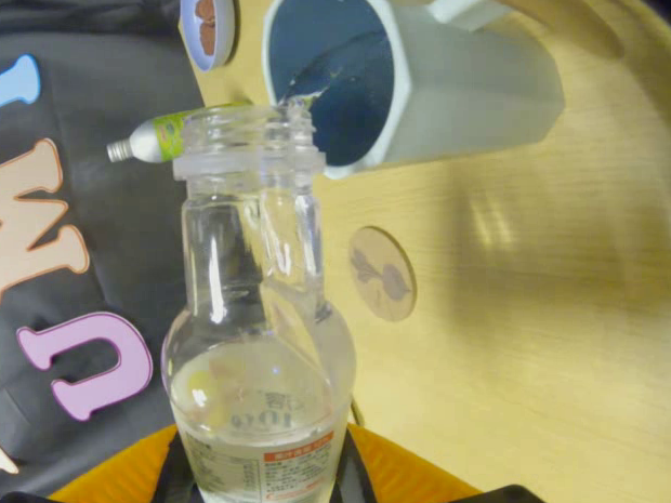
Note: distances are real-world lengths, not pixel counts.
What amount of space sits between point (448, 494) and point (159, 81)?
86.3 cm

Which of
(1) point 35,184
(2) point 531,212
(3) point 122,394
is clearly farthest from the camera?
(3) point 122,394

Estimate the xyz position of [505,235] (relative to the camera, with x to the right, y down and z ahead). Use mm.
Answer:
(98, -13, 188)

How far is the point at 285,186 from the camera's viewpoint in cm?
8.9

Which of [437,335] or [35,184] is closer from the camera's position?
[437,335]

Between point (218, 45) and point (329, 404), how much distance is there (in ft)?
1.46

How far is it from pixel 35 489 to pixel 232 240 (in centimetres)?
125.3

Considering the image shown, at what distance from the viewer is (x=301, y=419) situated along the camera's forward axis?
87mm

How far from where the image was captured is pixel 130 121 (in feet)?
2.03

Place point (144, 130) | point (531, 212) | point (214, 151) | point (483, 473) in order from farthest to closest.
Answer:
1. point (144, 130)
2. point (483, 473)
3. point (531, 212)
4. point (214, 151)

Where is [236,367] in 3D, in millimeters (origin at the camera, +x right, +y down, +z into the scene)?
(-25, 35, 85)

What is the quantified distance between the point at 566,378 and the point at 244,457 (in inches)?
7.23

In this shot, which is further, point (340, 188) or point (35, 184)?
point (35, 184)

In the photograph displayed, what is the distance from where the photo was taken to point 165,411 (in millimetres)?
700

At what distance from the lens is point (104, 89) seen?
58.1 cm

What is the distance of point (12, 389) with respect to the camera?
1.717 feet

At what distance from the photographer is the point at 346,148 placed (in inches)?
4.84

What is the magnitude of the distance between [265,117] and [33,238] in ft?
2.52

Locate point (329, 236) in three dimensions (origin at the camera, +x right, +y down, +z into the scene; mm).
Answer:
(-6, -18, 354)

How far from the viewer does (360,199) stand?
0.967 ft

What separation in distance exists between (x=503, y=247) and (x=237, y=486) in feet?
0.62

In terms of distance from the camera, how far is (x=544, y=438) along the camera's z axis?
0.577 feet
